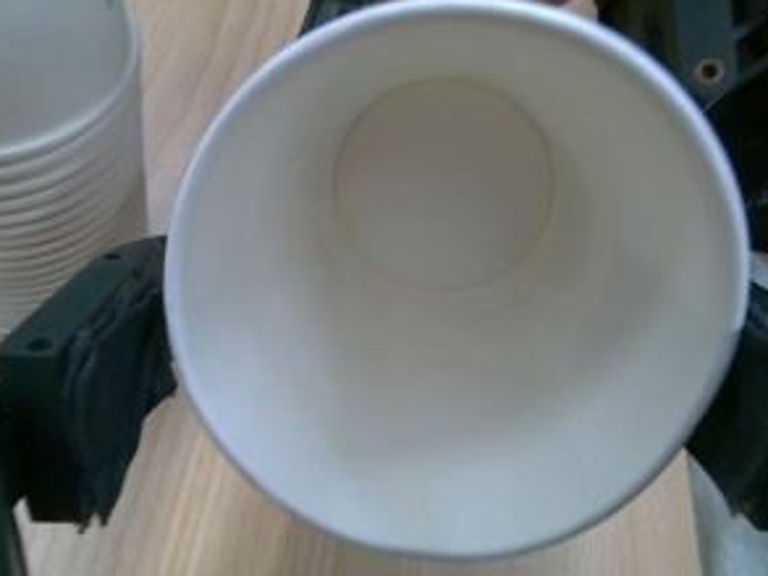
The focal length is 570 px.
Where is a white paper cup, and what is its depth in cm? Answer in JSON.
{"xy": [457, 255], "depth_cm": 13.1}
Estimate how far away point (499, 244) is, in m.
0.127
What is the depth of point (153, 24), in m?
0.271
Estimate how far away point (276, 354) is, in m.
0.089
